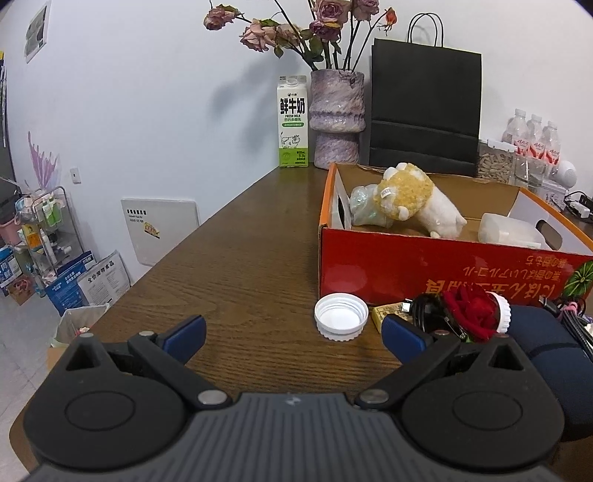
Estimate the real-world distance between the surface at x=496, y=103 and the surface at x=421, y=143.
29.5 centimeters
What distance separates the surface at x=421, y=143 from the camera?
54.5 centimeters
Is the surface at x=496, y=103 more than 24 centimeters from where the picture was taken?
yes
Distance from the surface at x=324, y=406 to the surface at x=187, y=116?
93.9 centimeters
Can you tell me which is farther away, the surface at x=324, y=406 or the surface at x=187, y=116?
the surface at x=187, y=116
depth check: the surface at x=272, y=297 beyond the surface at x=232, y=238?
no
